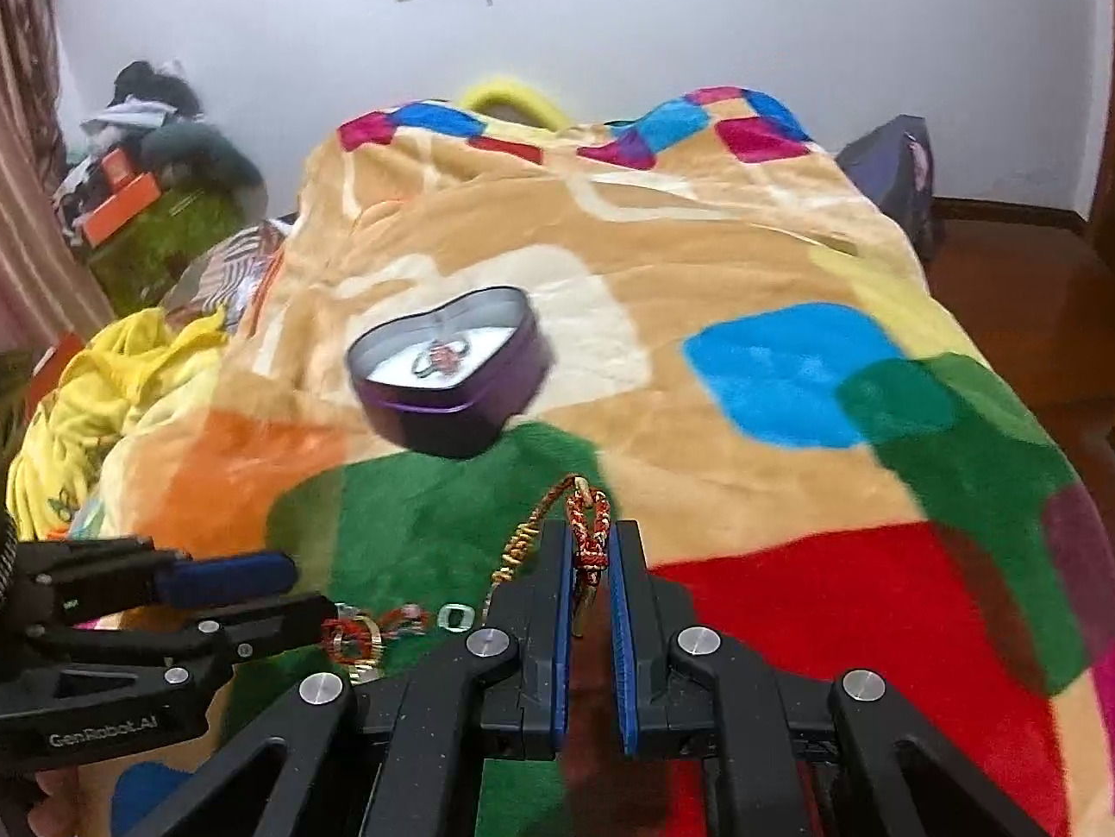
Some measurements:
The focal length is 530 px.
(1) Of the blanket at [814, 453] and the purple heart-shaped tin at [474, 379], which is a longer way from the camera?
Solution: purple heart-shaped tin
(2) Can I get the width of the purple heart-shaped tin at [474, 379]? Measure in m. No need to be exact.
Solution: 0.09
